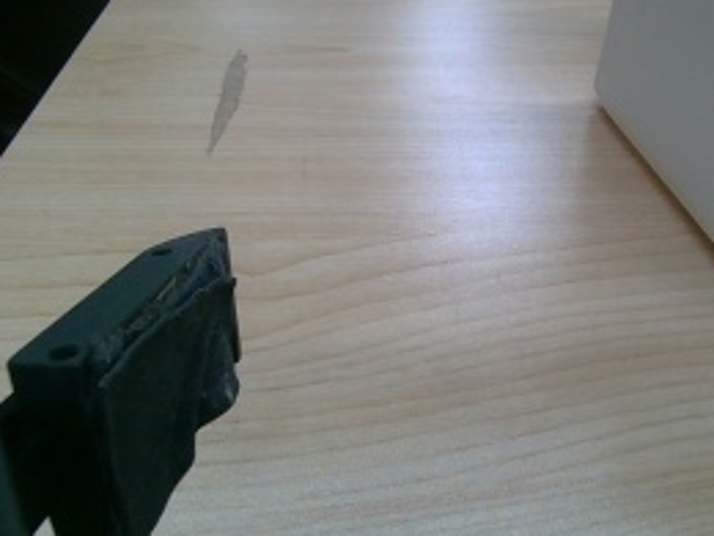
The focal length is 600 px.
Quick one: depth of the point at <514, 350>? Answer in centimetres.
approx. 16.1 centimetres
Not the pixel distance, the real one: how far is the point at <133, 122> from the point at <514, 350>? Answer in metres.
approx. 0.177 metres
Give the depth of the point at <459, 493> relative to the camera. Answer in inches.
approx. 5.2 inches
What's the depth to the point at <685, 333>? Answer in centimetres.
approx. 16.3 centimetres
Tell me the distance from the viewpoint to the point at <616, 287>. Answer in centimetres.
approx. 17.8 centimetres
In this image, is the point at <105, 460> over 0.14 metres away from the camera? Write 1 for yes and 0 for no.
0
